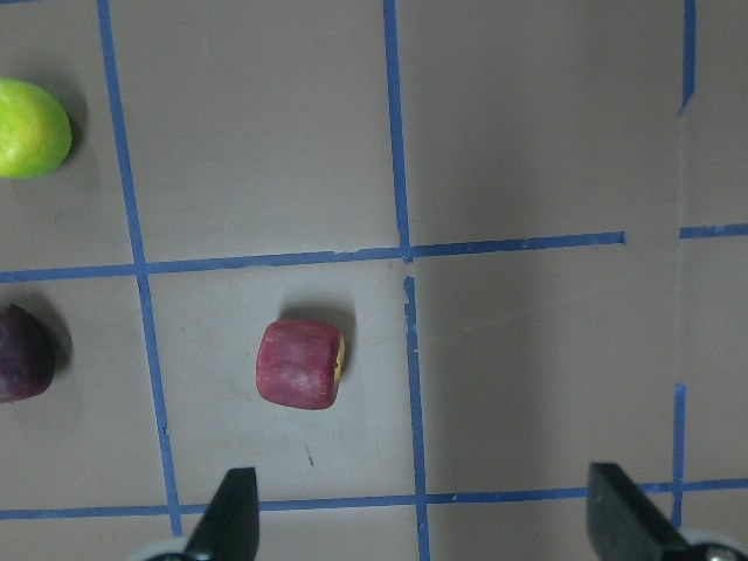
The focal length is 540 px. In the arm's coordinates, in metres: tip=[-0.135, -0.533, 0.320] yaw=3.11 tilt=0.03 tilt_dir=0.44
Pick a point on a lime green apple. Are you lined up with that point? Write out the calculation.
Lime green apple: pixel (35, 123)
Where the gripper would land: (403, 300)
Offset right in the image ≈ -0.282 m
Offset up in the image ≈ 0.154 m
Image right, in the arm's axes = (cos(yaw), sin(yaw)) = (cos(3.11), sin(3.11)) = (-1.000, 0.032)
Image up, in the arm's axes = (-sin(yaw), cos(yaw)) = (-0.032, -1.000)
Move = offset right × image right + offset up × image up = -0.282 × (-1.000, 0.032) + 0.154 × (-0.032, -1.000) = (0.277, -0.163) m
Target = tip + move = (-0.135, -0.533) + (0.277, -0.163) = (0.142, -0.696) m
Distance to move = √(0.277² + (-0.163)²) = 0.321 m
Lined up (within 0.02 m)? 0.321 ≥ 0.02, so no
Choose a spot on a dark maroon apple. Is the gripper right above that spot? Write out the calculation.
Dark maroon apple: pixel (27, 353)
Where the gripper would land: (403, 300)
Offset right in the image ≈ -0.321 m
Offset up in the image ≈ -0.033 m
Image right, in the arm's axes = (cos(yaw), sin(yaw)) = (cos(3.11), sin(3.11)) = (-1.000, 0.032)
Image up, in the arm's axes = (-sin(yaw), cos(yaw)) = (-0.032, -1.000)
Move = offset right × image right + offset up × image up = -0.321 × (-1.000, 0.032) + (-0.033) × (-0.032, -1.000) = (0.322, 0.023) m
Target = tip + move = (-0.135, -0.533) + (0.322, 0.023) = (0.187, -0.510) m
Distance to move = √(0.322² + 0.023²) = 0.323 m
Lined up (within 0.02 m)? 0.323 ≥ 0.02, so no
